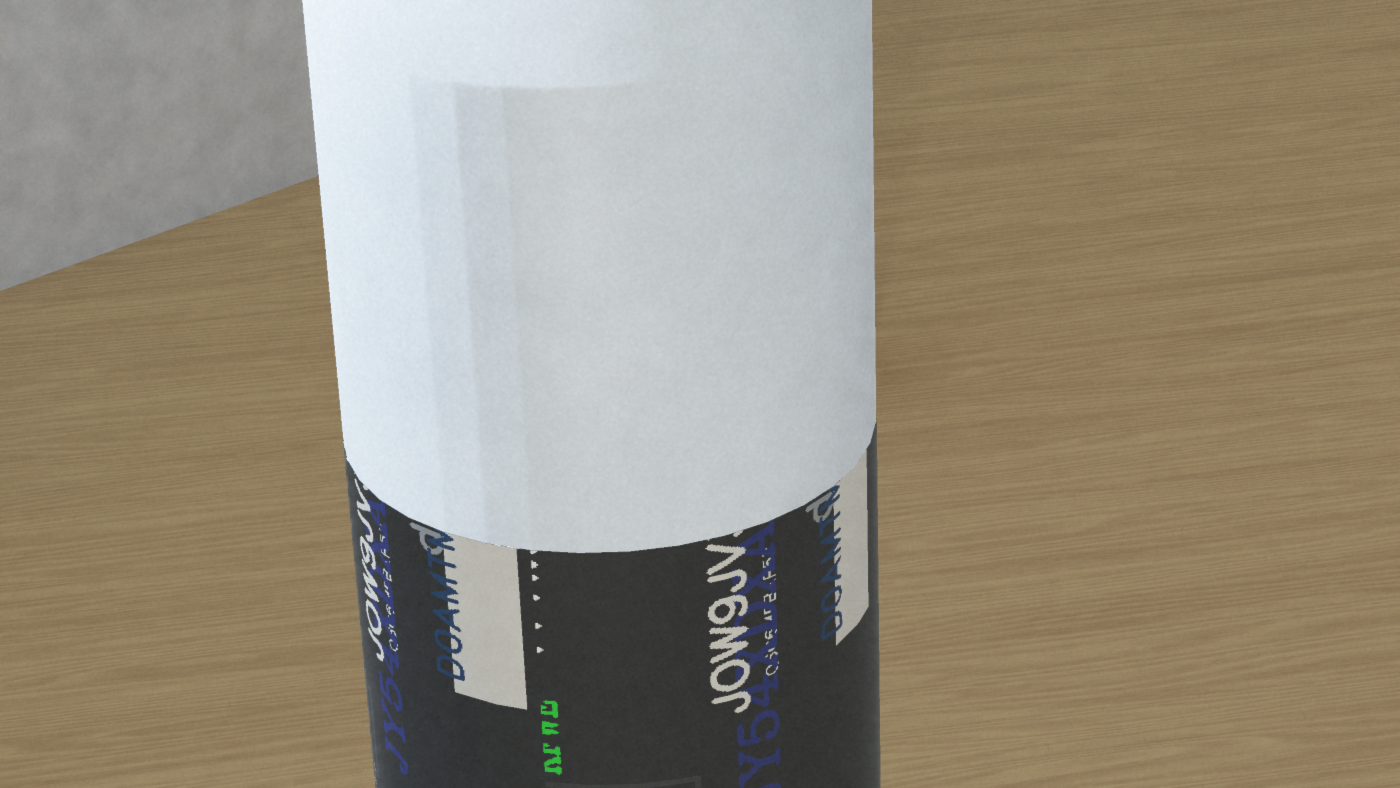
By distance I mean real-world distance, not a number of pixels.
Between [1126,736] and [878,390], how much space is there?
755 mm

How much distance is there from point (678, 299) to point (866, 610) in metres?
0.08

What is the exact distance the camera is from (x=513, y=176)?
0.50 m

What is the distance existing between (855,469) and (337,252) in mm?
90

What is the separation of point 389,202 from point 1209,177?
398.6 centimetres

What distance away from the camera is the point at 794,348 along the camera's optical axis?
1.720 feet

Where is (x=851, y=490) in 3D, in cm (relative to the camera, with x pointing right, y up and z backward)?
(2.4, -1.5, -54.9)

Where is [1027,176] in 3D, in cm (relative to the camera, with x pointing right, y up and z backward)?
(42.6, 28.3, -444.9)

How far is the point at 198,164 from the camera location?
14.397 ft

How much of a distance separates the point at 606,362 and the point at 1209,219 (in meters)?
3.87

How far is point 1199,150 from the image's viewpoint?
4504 mm

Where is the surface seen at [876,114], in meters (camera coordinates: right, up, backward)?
(0.239, 0.379, -4.646)

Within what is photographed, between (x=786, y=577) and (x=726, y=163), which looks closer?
(x=726, y=163)

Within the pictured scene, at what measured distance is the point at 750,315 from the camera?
1.693 ft

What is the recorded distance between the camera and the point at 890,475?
3759 millimetres

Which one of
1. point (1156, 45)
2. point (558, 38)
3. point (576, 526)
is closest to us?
point (558, 38)

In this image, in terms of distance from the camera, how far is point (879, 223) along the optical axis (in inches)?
170.75

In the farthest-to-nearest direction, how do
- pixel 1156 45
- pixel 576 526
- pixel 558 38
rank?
pixel 1156 45, pixel 576 526, pixel 558 38

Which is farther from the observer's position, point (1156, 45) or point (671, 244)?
point (1156, 45)

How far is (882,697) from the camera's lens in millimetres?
3365

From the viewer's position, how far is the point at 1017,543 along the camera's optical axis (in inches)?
142.52
